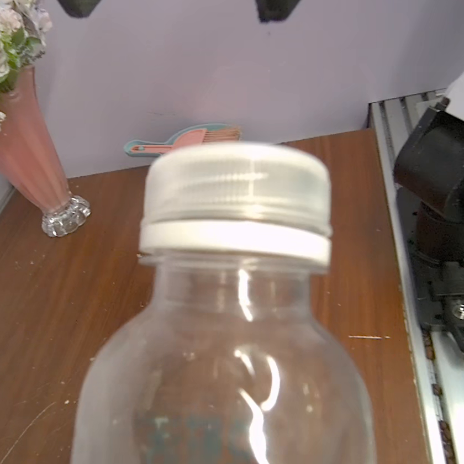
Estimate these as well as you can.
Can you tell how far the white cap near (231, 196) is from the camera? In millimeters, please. 61 millimeters.
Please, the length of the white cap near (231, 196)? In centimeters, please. 3.4 centimeters.
